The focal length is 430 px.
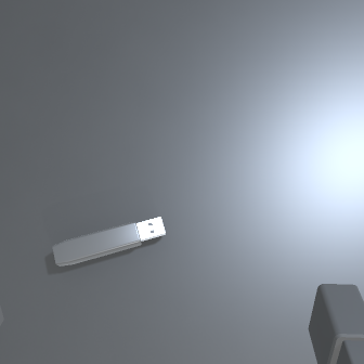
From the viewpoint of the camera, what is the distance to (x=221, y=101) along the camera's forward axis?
22.9cm

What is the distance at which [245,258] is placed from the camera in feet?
0.667

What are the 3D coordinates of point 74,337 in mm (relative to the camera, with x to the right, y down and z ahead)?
(-48, 69, 190)

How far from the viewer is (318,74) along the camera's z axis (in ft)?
0.775

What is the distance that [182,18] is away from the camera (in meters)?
0.244

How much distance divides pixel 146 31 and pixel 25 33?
0.066 metres

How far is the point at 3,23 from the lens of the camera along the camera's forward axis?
9.41 inches

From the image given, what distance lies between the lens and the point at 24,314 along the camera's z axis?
19.2cm

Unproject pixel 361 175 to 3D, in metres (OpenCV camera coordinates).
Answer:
(0.093, -0.004, 0.219)

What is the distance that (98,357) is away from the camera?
0.616 ft

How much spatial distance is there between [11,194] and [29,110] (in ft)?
0.150

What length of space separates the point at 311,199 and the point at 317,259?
0.030 metres

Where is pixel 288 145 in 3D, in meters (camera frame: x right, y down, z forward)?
(0.056, -0.019, 0.222)

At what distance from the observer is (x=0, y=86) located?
0.227 metres

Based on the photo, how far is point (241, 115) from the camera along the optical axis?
0.227m
